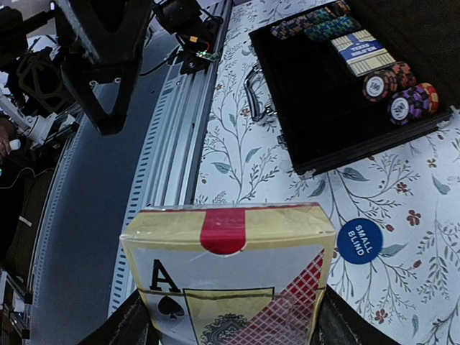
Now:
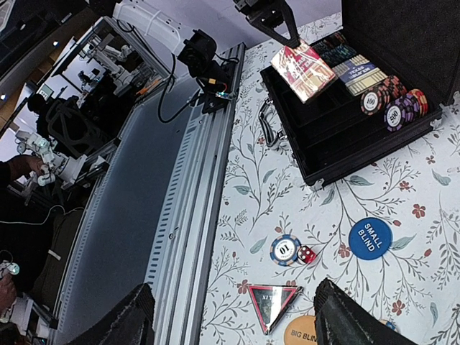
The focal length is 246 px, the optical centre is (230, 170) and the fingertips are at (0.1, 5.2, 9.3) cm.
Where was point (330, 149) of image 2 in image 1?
[324, 134]
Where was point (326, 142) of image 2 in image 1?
[321, 126]
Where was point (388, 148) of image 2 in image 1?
[389, 143]
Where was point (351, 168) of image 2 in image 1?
[346, 160]
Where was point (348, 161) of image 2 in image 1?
[345, 153]
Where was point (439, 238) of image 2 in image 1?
[430, 250]
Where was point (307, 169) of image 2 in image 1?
[298, 157]
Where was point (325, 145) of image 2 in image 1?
[320, 129]
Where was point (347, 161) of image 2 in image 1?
[343, 153]
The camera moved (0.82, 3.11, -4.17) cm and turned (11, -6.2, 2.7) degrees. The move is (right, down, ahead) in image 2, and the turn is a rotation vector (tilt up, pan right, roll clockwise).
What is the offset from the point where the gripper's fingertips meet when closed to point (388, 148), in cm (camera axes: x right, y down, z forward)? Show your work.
In image 1: (389, 143)
Lens distortion: large, but it mostly cancels out here
Without the rotation = (389, 143) rotated by (-11, 6.2, -2.7) degrees = (428, 181)
Shift in x = 428 - 388 = 40 px
Pixels from centre = 428 - 230 = 198 px
Depth = (focal length * move right - pixels from centre * move ahead) / shift = (246 * 0.82 - 198 * (-4.17)) / 40 = (201.72 - (-825.66)) / 40 = 1027.38 / 40 = 25.7 cm
Right of the camera ~ 19.3 cm
Down from the camera ~ -2.7 cm
From the fingertips = (right, down, depth) - fingertips = (19.3, -2.7, 25.7) - (0.1, 5.2, 9.3) = (19.2, -7.9, 16.4) cm
Would the fingertips close on that exact spot? no
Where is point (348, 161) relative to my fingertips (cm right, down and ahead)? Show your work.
In image 1: (345, 153)
Lens distortion: large, but it mostly cancels out here
Without the rotation = (345, 153) rotated by (-11, 6.2, -2.7) degrees = (380, 194)
Shift in y = 194 - 161 = 33 px
Pixels from centre = 194 - 170 = 24 px
Depth = (focal length * move down - pixels from centre * move ahead) / shift = (246 * 3.11 - 24 * (-4.17)) / 33 = (765.06 - (-100.08)) / 33 = 865.14 / 33 = 26.2 cm
Right of the camera ~ 13.7 cm
Down from the camera ~ -1.1 cm
From the fingertips = (right, down, depth) - fingertips = (13.7, -1.1, 26.2) - (0.1, 5.2, 9.3) = (13.6, -6.3, 16.9) cm
Would the fingertips close on that exact spot? no
